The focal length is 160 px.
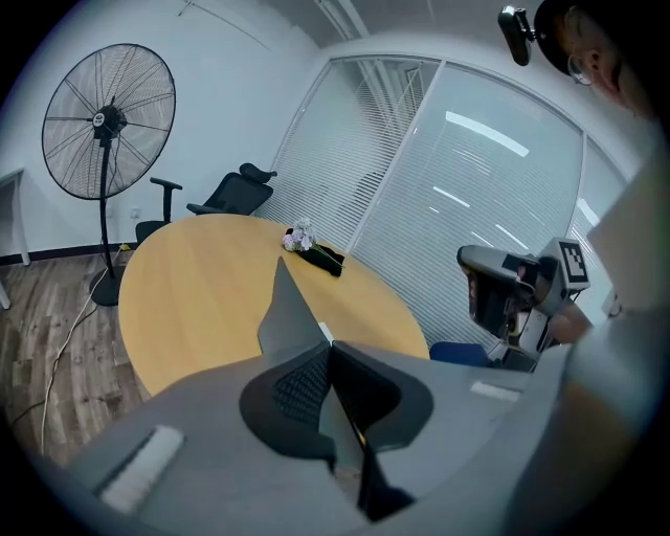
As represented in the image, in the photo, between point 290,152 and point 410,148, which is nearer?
point 410,148

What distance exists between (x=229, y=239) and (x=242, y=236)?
6.7cm

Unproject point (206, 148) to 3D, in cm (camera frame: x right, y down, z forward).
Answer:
(-102.9, -97.5, 93.6)

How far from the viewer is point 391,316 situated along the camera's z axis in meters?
0.536

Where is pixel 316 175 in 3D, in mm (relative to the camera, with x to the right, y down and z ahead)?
(-98, -685, 1118)

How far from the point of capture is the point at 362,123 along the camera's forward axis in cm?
88.8

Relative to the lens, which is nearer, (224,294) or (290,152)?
(224,294)

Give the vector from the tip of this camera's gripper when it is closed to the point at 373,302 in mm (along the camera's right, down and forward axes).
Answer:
(157, 91, 463)

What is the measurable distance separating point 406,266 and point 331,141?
1.059 m

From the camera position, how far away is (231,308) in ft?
0.877

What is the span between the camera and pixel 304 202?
1197mm

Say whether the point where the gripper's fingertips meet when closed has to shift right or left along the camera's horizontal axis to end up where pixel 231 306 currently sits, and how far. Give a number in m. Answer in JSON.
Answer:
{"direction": "left", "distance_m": 0.196}

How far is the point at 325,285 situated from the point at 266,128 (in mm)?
1567

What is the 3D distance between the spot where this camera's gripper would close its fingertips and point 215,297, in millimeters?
279

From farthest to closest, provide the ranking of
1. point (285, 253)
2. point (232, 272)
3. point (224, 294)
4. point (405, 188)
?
point (405, 188)
point (285, 253)
point (232, 272)
point (224, 294)

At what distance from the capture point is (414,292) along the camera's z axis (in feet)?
2.761

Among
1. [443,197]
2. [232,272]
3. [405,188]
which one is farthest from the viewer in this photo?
[405,188]

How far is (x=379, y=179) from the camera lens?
88.2 centimetres

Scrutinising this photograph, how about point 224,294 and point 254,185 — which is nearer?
point 224,294

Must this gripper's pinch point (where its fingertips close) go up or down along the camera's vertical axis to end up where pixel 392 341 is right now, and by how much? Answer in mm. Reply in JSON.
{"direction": "down", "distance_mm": 169}

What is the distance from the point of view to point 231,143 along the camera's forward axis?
1.048m

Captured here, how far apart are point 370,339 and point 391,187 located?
861 millimetres

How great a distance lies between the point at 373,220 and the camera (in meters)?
0.941

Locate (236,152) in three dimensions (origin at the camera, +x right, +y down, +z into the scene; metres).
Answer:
(-0.836, -1.003, 1.112)

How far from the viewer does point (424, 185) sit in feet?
2.507

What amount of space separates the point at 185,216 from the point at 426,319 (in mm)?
2025

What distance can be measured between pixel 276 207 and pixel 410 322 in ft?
4.480
